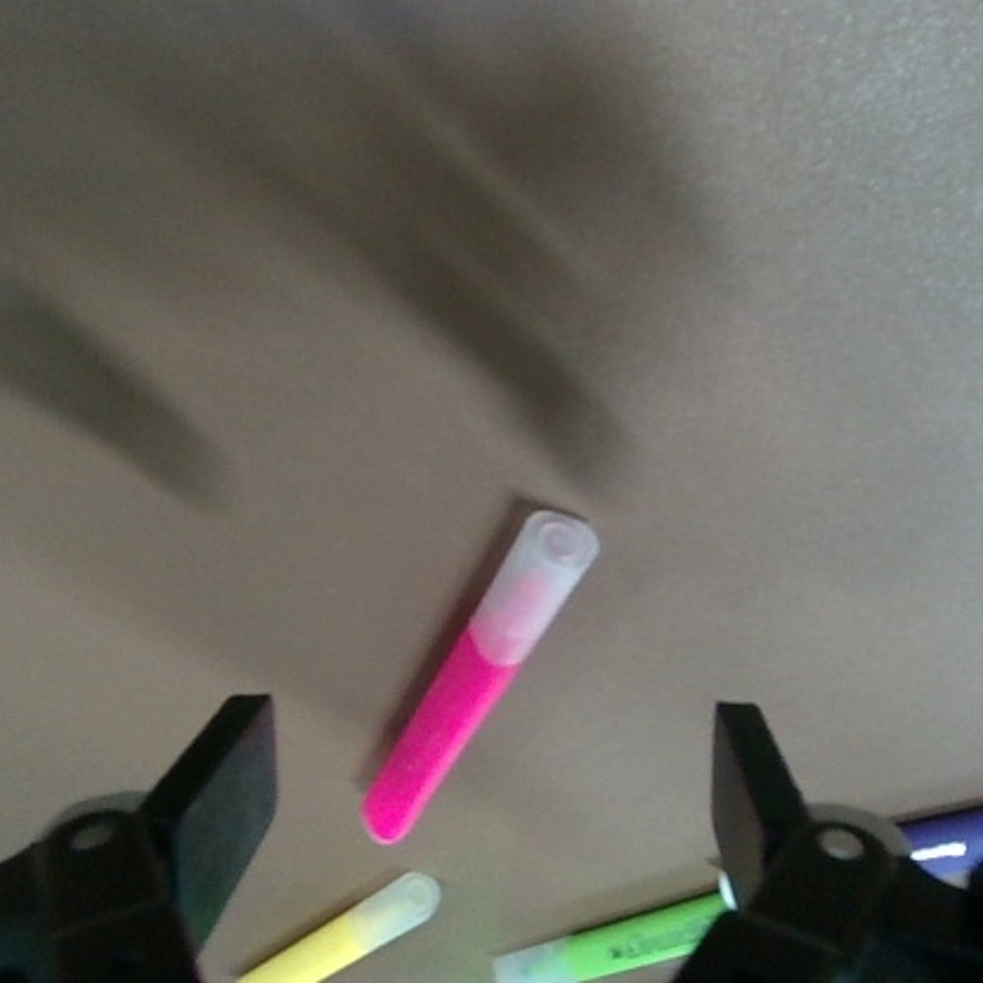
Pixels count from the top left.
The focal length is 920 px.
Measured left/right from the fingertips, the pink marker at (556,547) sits 1 cm to the right.
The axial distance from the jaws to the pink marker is 2 cm.
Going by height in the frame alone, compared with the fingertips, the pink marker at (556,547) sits higher.
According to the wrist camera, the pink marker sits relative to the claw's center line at 4 cm up.
